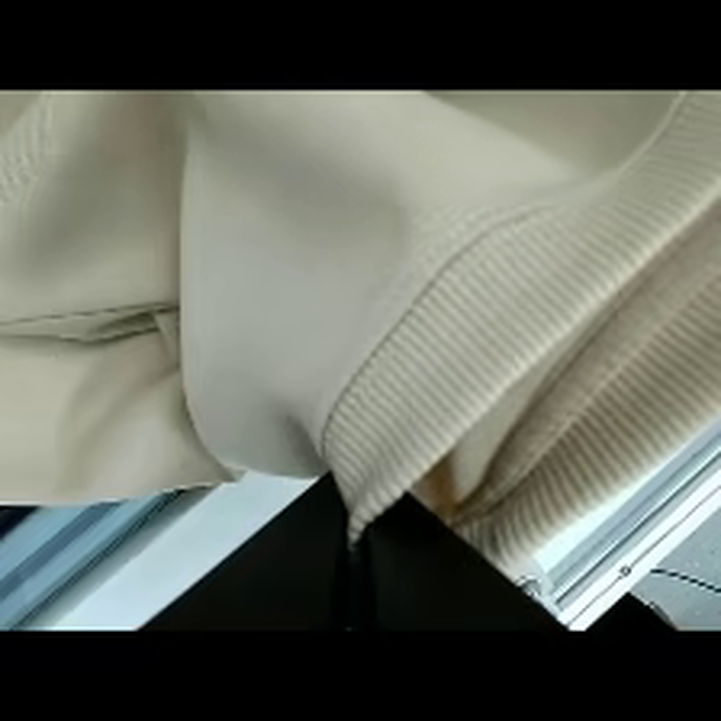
**Which of the point at column 552, row 574 and the point at column 172, row 510 is the camera farther from?
(1) the point at column 552, row 574 (2) the point at column 172, row 510**
(1) the point at column 552, row 574

**At what distance from the camera does the point at column 207, row 545 appear?
(1) 34.7 inches (2) 22.3 inches (3) 14.3 inches**
(3) 14.3 inches

**Give me the range from the camera to the point at column 680, row 471.
(1) 18.2 inches (2) 5.3 inches (3) 9.8 inches (4) 33.7 inches**
(1) 18.2 inches

**Guess how far the point at column 712, row 458 is from the lens.
(1) 18.2 inches (2) 2.2 inches (3) 9.1 inches (4) 4.5 inches**
(1) 18.2 inches

**From the camera's point of view, which is nearer: the point at column 133, row 529 or the point at column 600, row 526?
(1) the point at column 133, row 529 (2) the point at column 600, row 526**
(1) the point at column 133, row 529

**how far is the point at column 207, row 545 from the point at column 552, row 574 in real life
(1) 0.9 inches (2) 1.8 inches (3) 3.9 inches (4) 8.3 inches**
(4) 8.3 inches

**Straight-line distance, the point at column 680, row 471 to the point at column 712, row 458 (inches)?**
0.8 inches.

